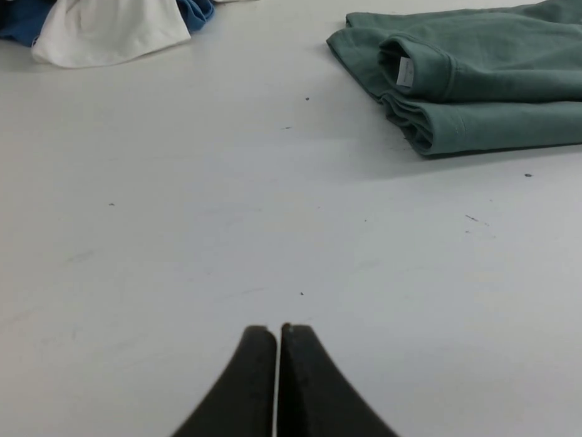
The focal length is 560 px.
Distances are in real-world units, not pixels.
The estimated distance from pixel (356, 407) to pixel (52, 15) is 53.9 centimeters.
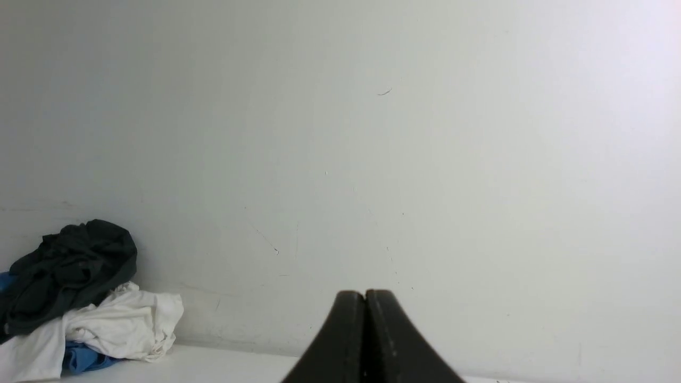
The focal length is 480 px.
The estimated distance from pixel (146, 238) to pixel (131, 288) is 11.1 centimeters.
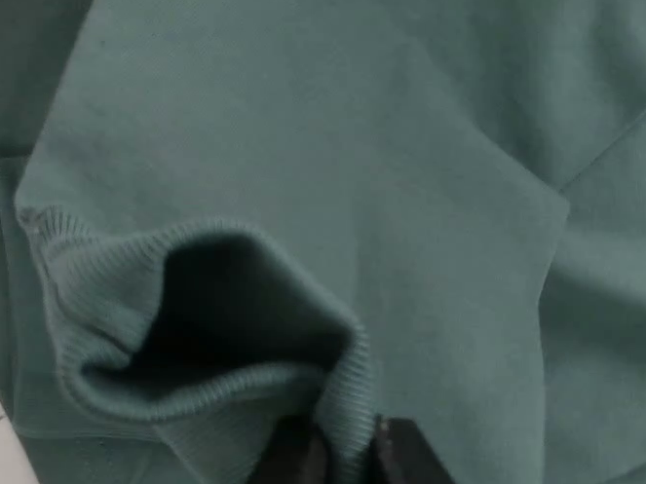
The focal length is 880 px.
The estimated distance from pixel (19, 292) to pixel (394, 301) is 10.8 centimeters.
